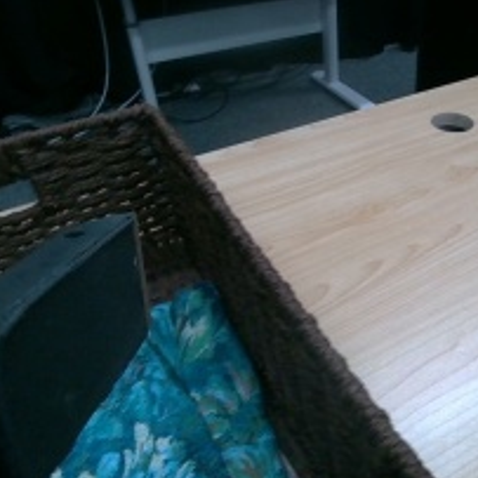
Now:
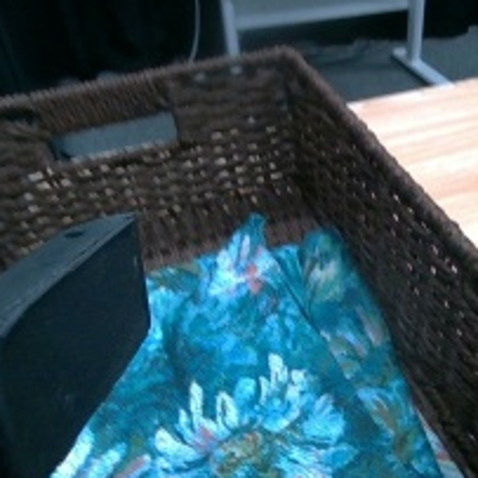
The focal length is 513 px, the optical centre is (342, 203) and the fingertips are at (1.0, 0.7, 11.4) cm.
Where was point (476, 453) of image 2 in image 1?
out of view
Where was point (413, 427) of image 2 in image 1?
out of view
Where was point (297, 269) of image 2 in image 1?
[170, 328]
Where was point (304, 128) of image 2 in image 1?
[172, 182]
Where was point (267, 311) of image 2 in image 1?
[133, 379]
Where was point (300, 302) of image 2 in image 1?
[171, 363]
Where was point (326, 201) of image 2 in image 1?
[202, 252]
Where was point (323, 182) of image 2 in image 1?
[196, 235]
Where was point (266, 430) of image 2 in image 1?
out of view
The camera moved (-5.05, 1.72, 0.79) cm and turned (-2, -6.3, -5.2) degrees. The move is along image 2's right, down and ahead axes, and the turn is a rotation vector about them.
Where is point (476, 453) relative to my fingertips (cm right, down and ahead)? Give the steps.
Same point in image 1: out of view, so can't triangulate
Depth: about 24.5 cm
Right of the camera = (x - centre x) * depth / focal length = (476 - 342) * 24.5 / 513 = 6.4 cm
Down from the camera = (y - centre y) * depth / focal length = (453 - 203) * 24.5 / 513 = 11.9 cm
Offset = (right, down, depth) - fingertips = (6.4, 11.9, 24.5) - (1.0, 0.7, 11.4) = (5.4, 11.2, 13.1) cm
Between the fingers? no
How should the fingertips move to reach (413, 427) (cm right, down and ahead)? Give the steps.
Same point in image 1: out of view, so can't triangulate
Depth: about 25.0 cm
Right of the camera = (x - centre x) * depth / focal length = (413 - 342) * 25.0 / 513 = 3.5 cm
Down from the camera = (y - centre y) * depth / focal length = (427 - 203) * 25.0 / 513 = 10.9 cm
Offset = (right, down, depth) - fingertips = (3.5, 10.9, 25.0) - (1.0, 0.7, 11.4) = (2.5, 10.2, 13.6) cm
Between the fingers? no
